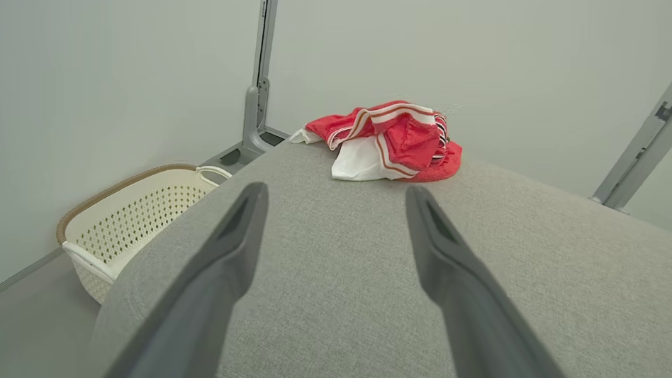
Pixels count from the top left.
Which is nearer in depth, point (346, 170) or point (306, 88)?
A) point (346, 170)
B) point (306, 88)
A

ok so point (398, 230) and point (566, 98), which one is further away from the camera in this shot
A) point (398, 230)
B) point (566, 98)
B

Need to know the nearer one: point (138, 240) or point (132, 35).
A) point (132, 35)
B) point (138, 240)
A

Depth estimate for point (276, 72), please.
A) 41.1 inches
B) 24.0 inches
A

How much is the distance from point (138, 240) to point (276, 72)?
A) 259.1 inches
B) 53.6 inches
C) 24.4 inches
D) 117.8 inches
C

